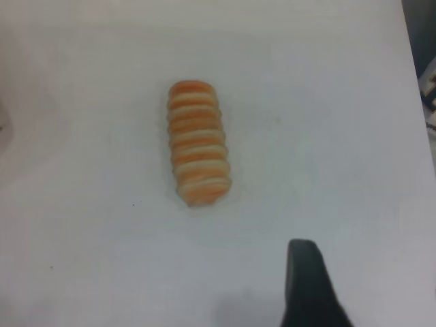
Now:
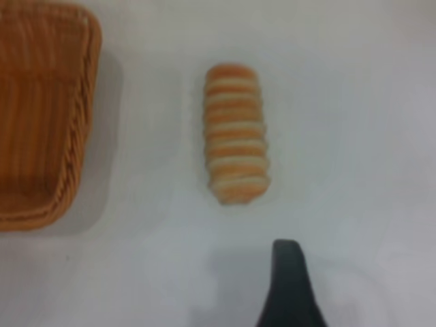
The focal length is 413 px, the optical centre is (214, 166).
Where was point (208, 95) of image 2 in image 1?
[171, 109]
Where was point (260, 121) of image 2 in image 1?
[220, 129]
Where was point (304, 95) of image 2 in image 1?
[258, 106]
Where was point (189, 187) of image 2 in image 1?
[159, 193]
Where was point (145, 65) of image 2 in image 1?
[113, 87]
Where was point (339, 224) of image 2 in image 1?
[298, 217]
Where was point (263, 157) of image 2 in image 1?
[224, 160]
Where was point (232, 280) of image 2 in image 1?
[204, 275]
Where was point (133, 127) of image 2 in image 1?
[104, 142]
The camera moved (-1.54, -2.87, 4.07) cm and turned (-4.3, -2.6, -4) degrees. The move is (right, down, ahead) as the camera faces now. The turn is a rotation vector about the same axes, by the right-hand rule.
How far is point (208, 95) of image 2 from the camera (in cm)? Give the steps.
Match in image 1: (171, 109)
Lens distortion: small
Corrected for the turn = (171, 109) rotated by (4.3, 2.6, 4) degrees = (195, 75)
Shift in y = 75 - 95 = -20 px
Pixels from centre = 75 - 166 = -91 px
Depth = (focal length × move down - pixels from centre × move ahead) / shift = (413 × (-2.87) - (-91) × 4.07) / (-20) = (-1185.31 - (-370.37)) / (-20) = -814.94 / (-20) = 40.7 cm
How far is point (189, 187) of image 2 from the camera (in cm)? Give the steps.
Match in image 1: (159, 193)
Lens distortion: small
Corrected for the turn = (159, 193) rotated by (4.3, 2.6, 4) degrees = (177, 159)
Shift in y = 159 - 187 = -28 px
Pixels from centre = 159 - 166 = -7 px
Depth = (focal length × move down - pixels from centre × move ahead) / shift = (413 × (-2.87) - (-7) × 4.07) / (-28) = (-1185.31 - (-28.49)) / (-28) = -1156.82 / (-28) = 41.3 cm
